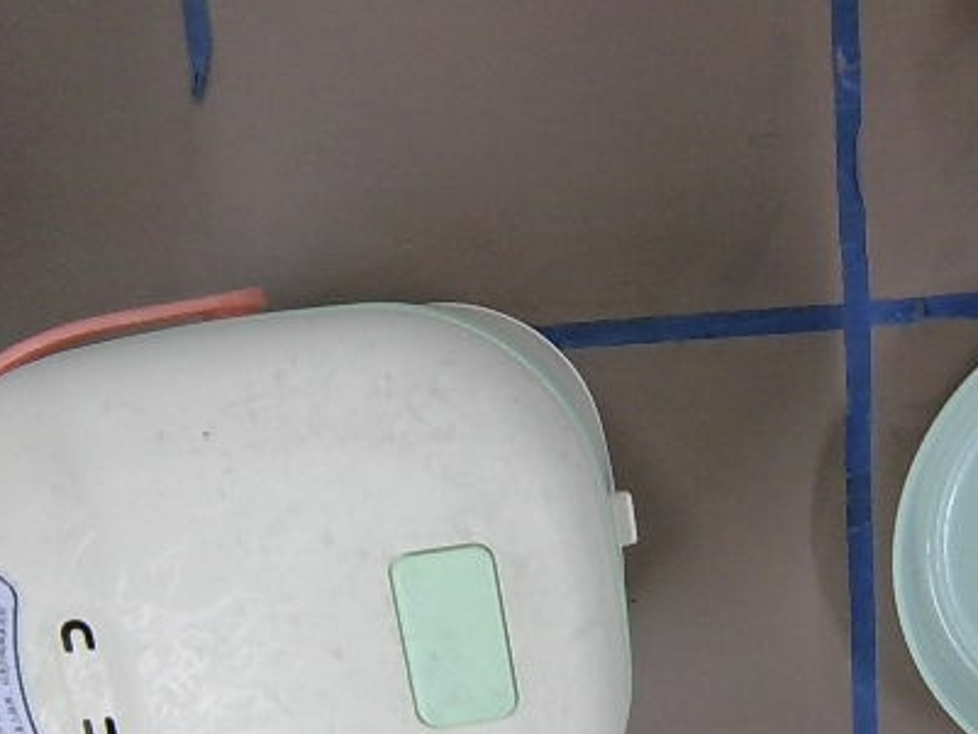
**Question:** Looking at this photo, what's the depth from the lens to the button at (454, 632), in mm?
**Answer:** 278

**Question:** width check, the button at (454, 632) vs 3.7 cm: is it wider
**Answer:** No

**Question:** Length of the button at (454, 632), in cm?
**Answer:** 4.5

